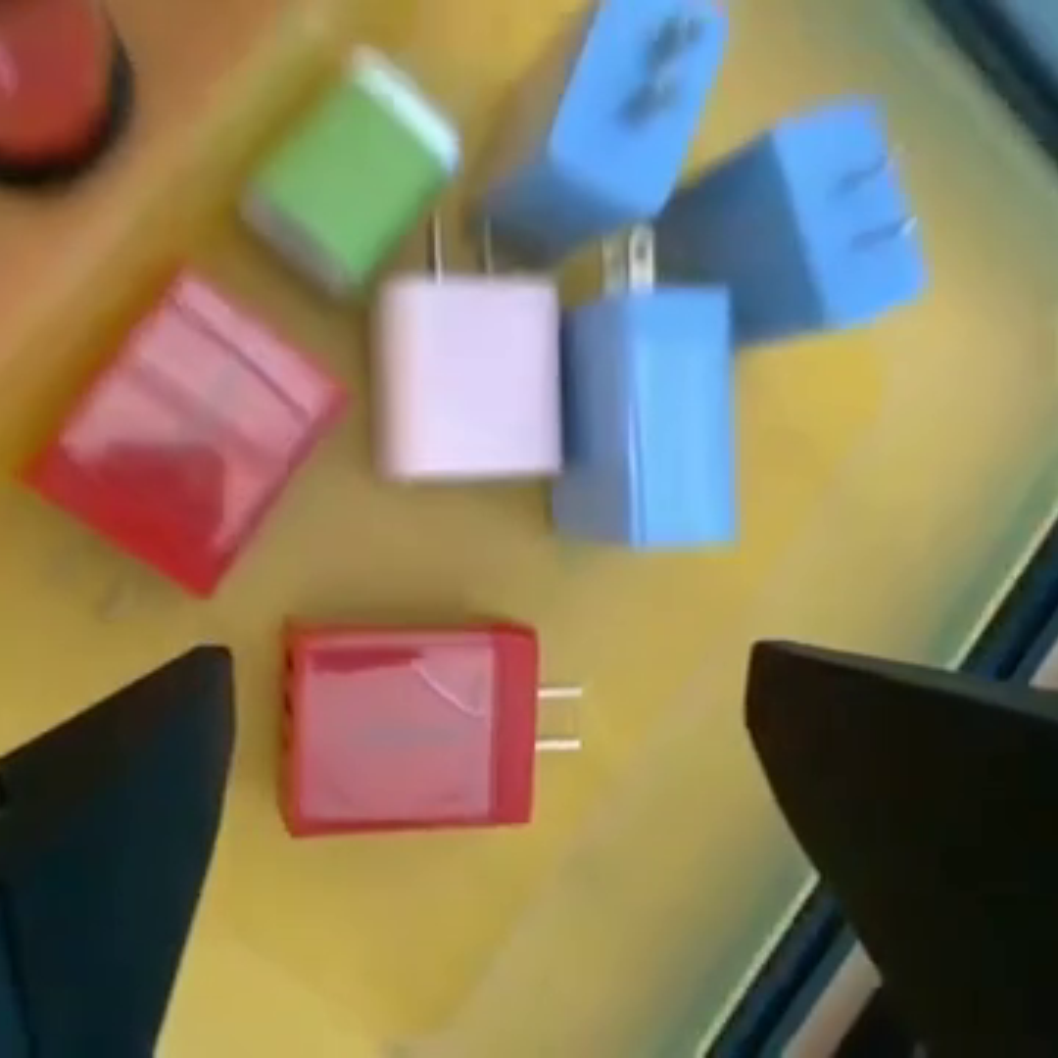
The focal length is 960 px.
[request] ok so the red block near x=404, y=724 and the yellow tray near x=1006, y=383, which one is further away from the camera in this shot
Format: JSON
[reply] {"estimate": "yellow tray"}
[request] Determine the physical width of the red block near x=404, y=724. Report lengths in centimetres. Format: JSON
[reply] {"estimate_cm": 5.6}
